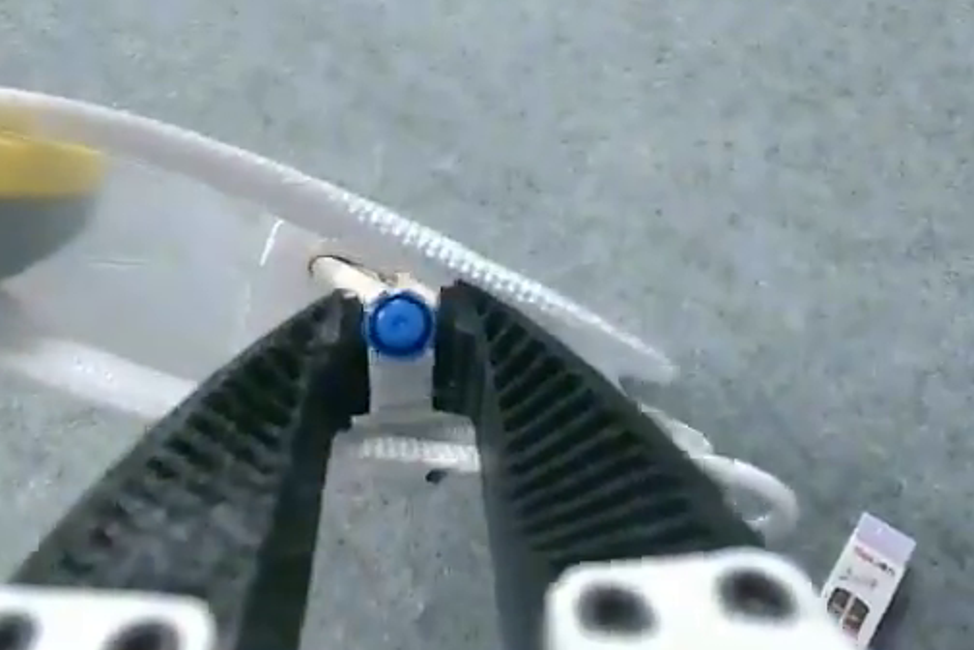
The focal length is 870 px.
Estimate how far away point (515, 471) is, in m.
0.10
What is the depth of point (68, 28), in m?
0.45
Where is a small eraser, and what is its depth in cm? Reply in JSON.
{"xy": [862, 587], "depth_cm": 24.6}
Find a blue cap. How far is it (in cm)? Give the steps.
Position in the image: (399, 318)
Edges: (364, 324), (433, 324)
Span in pixels = 433 - 364 = 69 px
Actual span ≈ 1.1 cm
Depth = focal length · actual span / span in pixels = 870 · 1.1 / 69 = 13.9 cm
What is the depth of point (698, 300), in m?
0.32
